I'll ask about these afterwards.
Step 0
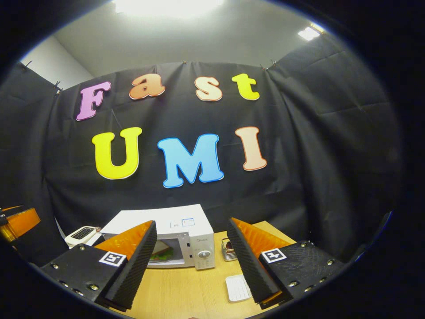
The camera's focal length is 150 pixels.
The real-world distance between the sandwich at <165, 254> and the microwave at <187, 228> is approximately two hundred thirty-five millimetres.
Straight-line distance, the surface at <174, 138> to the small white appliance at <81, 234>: seven hundred fifty-seven millimetres.
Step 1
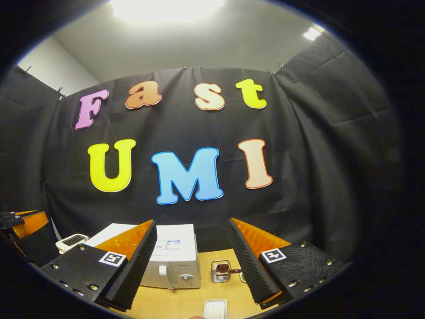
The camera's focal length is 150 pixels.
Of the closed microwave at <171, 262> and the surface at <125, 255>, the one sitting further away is the closed microwave at <171, 262>.
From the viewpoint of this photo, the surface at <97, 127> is five hundred eighty-nine millimetres away.
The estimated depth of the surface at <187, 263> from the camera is two hundred eighty-seven millimetres.
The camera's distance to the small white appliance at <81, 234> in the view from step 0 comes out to three hundred thirty-three millimetres.
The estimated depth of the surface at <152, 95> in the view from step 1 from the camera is six hundred eighty-four millimetres.
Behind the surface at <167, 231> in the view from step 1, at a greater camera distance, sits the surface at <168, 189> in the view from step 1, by one hundred sixty-six millimetres.
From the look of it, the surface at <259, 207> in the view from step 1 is seven hundred seventeen millimetres from the camera.
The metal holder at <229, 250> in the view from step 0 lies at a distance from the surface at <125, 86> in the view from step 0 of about one thousand one hundred forty-one millimetres.
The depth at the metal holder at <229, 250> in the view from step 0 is four hundred fifty-eight millimetres.
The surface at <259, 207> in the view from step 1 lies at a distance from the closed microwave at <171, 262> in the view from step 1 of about five hundred seventy-two millimetres.
